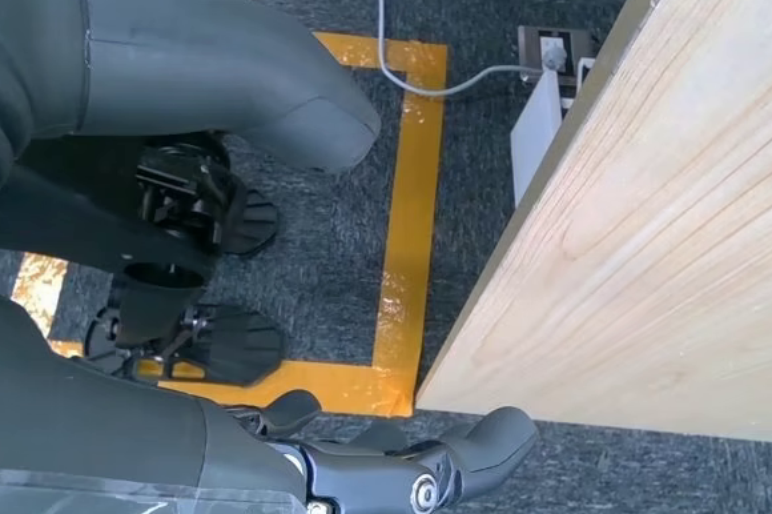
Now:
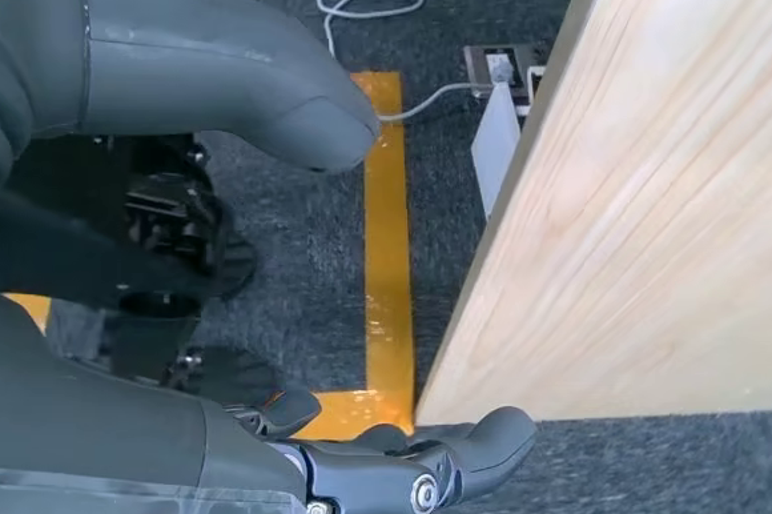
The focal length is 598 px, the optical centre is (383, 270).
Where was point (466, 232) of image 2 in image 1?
[492, 219]
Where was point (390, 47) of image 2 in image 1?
[442, 17]
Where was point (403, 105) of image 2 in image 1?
[447, 81]
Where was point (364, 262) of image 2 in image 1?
[386, 239]
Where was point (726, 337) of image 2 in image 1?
[738, 373]
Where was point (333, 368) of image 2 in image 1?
[341, 340]
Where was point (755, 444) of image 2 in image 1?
[755, 473]
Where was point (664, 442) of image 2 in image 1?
[662, 459]
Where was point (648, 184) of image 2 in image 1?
[673, 226]
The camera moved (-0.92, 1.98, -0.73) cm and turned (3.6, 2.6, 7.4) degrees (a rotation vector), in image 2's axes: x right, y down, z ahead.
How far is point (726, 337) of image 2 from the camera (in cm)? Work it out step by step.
In image 1: (738, 373)
Lens distortion: small
With the camera's turn undone = (738, 373) rotated by (-3.6, -2.6, -7.4) degrees = (718, 364)
Parallax in y = 364 - 337 = 27 px
Pixels from centre = 364 - 270 = 94 px
Depth = (focal length * move down - pixels from centre * move ahead) / parallax = (598 * 1.98 - 94 * (-0.73)) / 27 = (1184.04 - (-68.62)) / 27 = 1252.66 / 27 = 46.4 cm
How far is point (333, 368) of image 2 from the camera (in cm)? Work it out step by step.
In image 1: (341, 340)
Lens distortion: small
With the camera's turn undone = (341, 340) rotated by (-3.6, -2.6, -7.4) degrees = (325, 385)
Parallax in y = 385 - 368 = 17 px
Pixels from centre = 385 - 270 = 115 px
Depth = (focal length * move down - pixels from centre * move ahead) / parallax = (598 * 1.98 - 115 * (-0.73)) / 17 = (1184.04 - (-83.95)) / 17 = 1267.99 / 17 = 74.6 cm
